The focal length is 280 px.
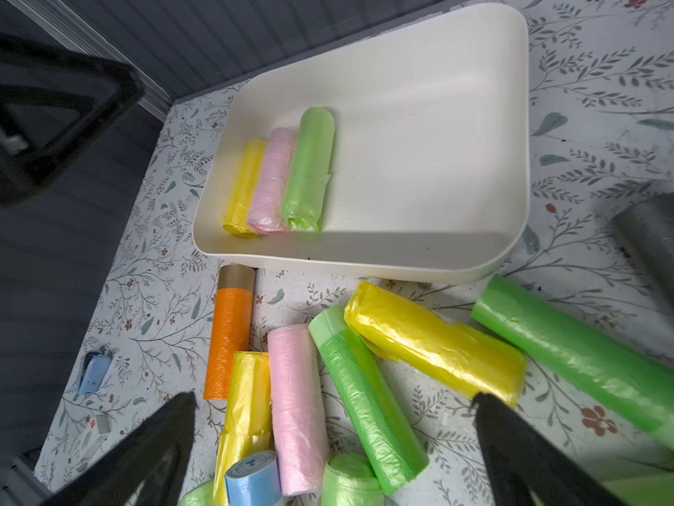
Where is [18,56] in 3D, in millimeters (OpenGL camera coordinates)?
(-126, 73, -111)

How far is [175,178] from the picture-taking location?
558 mm

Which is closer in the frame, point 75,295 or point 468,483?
point 468,483

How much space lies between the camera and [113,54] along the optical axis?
58.7 centimetres

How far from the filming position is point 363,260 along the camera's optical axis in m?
0.326

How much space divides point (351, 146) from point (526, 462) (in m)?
0.363

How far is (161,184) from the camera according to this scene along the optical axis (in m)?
0.574

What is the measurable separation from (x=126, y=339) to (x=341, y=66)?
0.514m

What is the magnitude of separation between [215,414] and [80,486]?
0.339 meters

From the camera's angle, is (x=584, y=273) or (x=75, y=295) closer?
(x=584, y=273)

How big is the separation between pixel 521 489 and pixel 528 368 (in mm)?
192

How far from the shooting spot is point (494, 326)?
229mm

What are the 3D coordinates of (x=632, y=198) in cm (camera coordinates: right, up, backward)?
(25.0, 4.3, -24.0)

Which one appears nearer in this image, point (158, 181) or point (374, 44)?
point (374, 44)

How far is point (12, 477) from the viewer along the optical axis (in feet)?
1.619

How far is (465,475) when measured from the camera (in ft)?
0.764

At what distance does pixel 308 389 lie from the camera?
0.274 meters

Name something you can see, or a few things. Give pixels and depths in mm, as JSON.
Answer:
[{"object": "green roll", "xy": [308, 170], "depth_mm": 343}, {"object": "yellow roll", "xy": [435, 351], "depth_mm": 228}, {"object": "cream-white storage box", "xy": [426, 131], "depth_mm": 341}]
